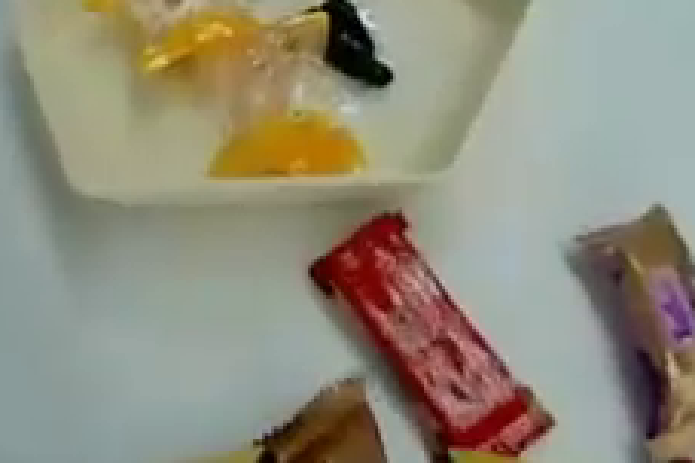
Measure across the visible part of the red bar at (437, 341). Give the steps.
True size ≈ 2.7 cm
Opposite edges: (394, 374), (467, 320)
Size in the image = √((467 - 394)² + (374 - 320)²) = 91 px
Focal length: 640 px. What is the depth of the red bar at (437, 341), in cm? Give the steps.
Depth = focal length · true size / size in the image = 640 · 2.7 / 91 = 19.0 cm
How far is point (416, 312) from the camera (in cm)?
18.5
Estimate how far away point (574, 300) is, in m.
0.203
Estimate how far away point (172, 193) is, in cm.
18.7
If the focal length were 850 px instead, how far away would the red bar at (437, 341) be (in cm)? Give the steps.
Depth = focal length · true size / size in the image = 850 · 2.7 / 91 = 25.2 cm
